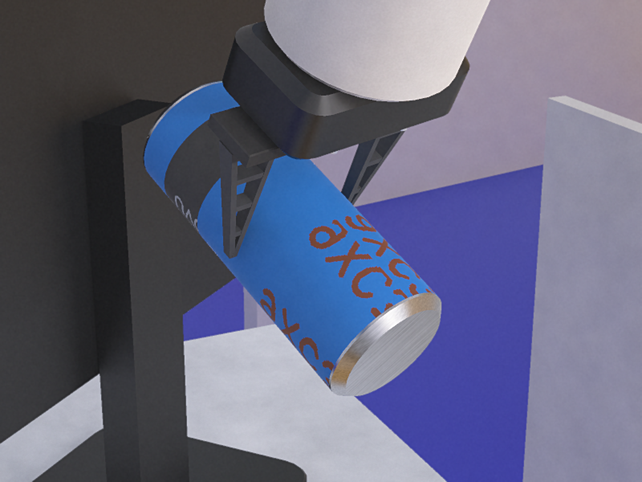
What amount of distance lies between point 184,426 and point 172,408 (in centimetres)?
2.2

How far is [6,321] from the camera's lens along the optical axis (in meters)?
0.664

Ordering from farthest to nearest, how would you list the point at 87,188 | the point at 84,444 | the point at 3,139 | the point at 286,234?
the point at 84,444 > the point at 87,188 > the point at 3,139 > the point at 286,234

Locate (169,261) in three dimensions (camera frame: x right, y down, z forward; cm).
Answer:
(-9.0, 1.2, 75.7)

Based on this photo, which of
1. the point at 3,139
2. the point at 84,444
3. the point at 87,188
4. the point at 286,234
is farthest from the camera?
the point at 84,444

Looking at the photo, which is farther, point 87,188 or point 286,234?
point 87,188

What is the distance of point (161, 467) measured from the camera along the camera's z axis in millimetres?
785

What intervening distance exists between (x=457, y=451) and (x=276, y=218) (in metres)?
2.089

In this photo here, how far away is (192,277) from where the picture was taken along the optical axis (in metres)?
0.839

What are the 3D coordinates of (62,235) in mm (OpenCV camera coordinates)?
(-142, -3, 699)

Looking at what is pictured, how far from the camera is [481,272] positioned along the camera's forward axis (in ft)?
11.127

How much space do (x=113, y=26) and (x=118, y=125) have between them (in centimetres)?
6.4

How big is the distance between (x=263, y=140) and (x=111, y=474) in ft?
1.315

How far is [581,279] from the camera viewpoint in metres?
1.188

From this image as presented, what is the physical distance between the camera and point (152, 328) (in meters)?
0.749

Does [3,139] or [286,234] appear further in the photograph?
[3,139]

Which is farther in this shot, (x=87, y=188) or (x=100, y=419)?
(x=100, y=419)

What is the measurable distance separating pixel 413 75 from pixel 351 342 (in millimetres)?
101

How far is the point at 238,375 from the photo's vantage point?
103.1cm

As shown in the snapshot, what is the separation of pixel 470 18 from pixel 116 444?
0.444 m

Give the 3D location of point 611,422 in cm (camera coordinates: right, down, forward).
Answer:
(27.0, 16.9, 117.8)

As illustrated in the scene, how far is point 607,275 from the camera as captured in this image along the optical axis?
3.774 feet

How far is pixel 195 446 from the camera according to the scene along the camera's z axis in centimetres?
90.4
